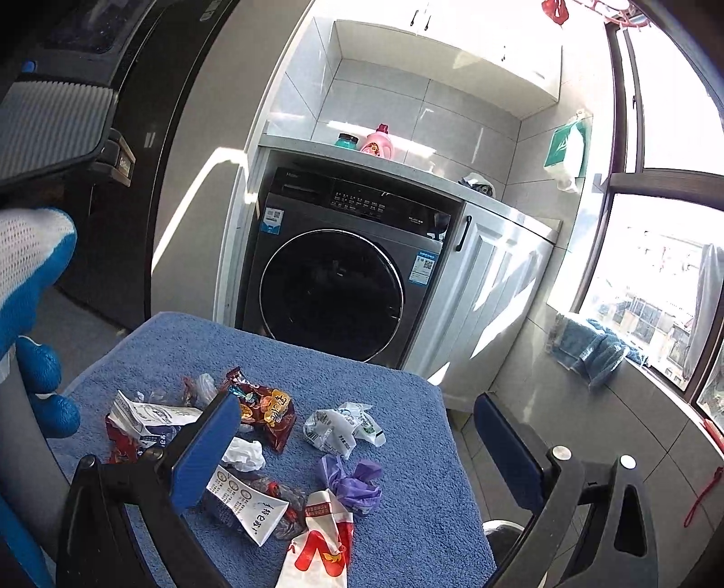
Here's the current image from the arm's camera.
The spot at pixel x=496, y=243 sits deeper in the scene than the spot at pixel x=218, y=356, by 0.423 meters.
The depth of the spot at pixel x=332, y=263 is 0.858 meters.
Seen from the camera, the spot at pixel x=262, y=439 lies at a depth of 0.307 meters.
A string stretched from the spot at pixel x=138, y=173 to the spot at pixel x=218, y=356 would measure 0.955 meters.
